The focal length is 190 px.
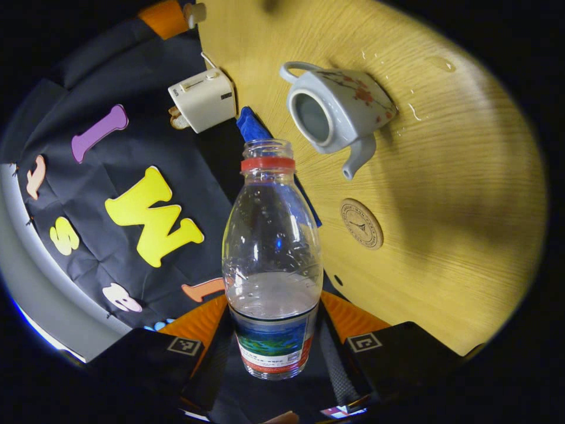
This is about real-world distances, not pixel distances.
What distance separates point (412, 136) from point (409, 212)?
0.12 m

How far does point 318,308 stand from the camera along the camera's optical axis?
0.11 m

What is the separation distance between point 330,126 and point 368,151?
48 mm

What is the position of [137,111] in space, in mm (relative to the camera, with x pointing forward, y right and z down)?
(413, -511, -412)

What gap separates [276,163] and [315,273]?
0.07 metres

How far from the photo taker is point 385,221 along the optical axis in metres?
0.26

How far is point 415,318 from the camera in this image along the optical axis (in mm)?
284

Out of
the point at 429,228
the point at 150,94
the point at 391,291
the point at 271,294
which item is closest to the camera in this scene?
the point at 271,294

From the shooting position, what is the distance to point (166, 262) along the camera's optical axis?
60.4 cm

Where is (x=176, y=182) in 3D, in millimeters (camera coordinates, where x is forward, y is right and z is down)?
(549, -355, -115)

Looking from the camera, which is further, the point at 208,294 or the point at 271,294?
the point at 208,294

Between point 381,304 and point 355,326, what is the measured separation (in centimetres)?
50.4

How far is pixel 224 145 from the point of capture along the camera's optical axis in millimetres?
563

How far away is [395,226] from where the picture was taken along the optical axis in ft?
0.82

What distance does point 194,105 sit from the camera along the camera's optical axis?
34.5cm

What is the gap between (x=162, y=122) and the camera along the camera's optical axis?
473 millimetres

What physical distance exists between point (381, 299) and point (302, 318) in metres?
0.48

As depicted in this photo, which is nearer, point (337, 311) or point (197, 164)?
point (337, 311)

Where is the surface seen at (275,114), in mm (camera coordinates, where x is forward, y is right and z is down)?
(362, -14, -246)

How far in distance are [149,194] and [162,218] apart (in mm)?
108

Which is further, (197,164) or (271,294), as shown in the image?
(197,164)

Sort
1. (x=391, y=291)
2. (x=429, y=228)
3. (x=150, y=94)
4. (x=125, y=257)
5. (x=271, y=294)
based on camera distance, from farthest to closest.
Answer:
(x=125, y=257) → (x=150, y=94) → (x=391, y=291) → (x=429, y=228) → (x=271, y=294)

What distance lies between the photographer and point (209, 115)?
16.15 inches
